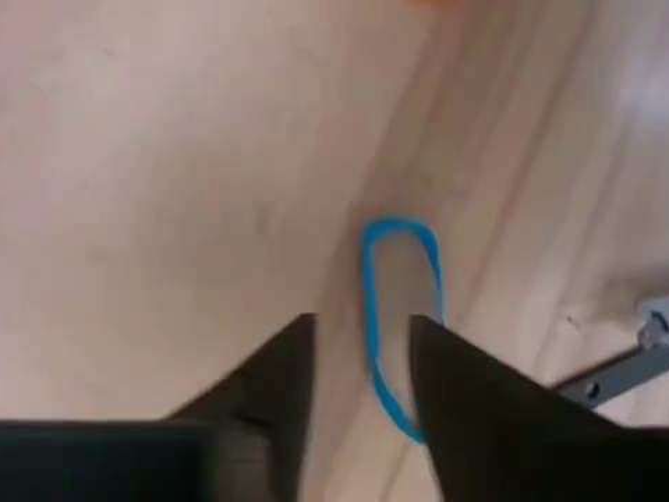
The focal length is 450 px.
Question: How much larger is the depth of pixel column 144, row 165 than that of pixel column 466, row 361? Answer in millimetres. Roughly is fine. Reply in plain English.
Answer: I'd say 36 mm.

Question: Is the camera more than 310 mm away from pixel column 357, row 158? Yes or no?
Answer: No.

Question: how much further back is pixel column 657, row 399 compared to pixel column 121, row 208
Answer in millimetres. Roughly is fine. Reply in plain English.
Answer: 72 mm, approximately.

